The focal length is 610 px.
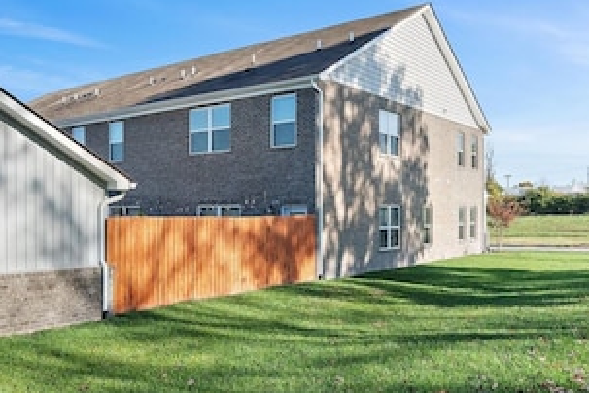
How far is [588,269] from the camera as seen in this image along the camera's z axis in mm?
23160

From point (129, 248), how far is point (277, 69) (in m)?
10.1

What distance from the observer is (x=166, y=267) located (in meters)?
13.0

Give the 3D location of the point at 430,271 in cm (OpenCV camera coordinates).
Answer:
(452, 261, 2165)

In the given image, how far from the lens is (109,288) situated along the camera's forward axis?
437 inches

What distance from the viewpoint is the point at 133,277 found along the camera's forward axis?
39.7 feet

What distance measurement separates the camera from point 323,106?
18.4m

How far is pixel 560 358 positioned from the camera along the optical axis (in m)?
8.64

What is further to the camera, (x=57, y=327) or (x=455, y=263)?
(x=455, y=263)

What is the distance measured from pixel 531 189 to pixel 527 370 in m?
63.3

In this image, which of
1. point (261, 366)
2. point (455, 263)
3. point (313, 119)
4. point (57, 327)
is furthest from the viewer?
point (455, 263)

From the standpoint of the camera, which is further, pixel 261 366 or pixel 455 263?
pixel 455 263

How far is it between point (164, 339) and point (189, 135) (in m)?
12.0

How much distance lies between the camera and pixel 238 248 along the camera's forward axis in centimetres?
1531

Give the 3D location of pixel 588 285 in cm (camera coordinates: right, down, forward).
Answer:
(775, 245, 1773)

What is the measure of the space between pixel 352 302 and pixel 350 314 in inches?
64.6

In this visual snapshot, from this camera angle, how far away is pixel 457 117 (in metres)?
27.4

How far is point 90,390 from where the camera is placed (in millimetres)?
6691

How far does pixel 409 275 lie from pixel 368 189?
3.11 metres

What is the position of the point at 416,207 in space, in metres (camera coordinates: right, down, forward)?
(4.52, 0.47, 24.28)

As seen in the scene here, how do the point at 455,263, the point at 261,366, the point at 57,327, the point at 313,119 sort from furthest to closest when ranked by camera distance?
the point at 455,263, the point at 313,119, the point at 57,327, the point at 261,366

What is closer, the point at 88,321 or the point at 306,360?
the point at 306,360

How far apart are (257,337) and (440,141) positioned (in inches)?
699
